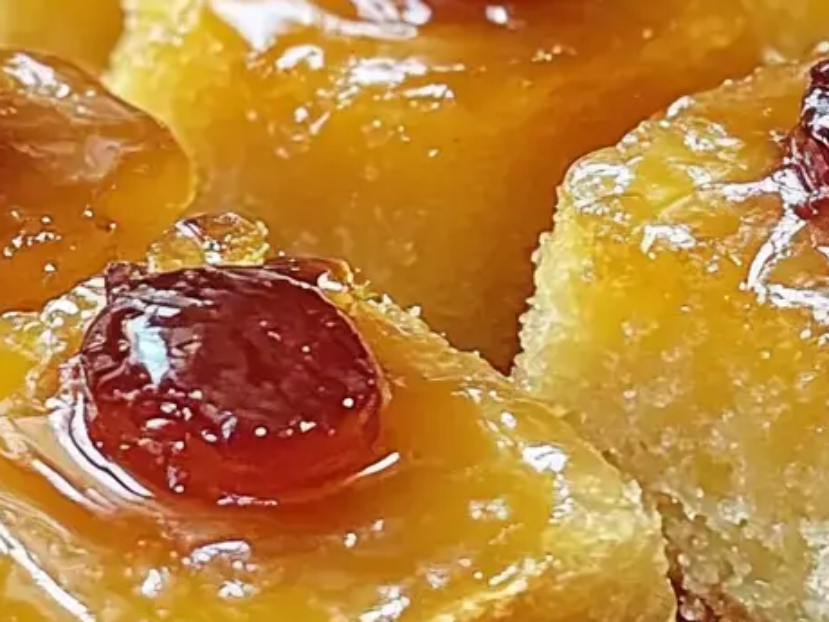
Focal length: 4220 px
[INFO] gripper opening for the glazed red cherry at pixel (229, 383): 2.0 cm
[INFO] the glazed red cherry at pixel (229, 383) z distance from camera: 27.4 cm
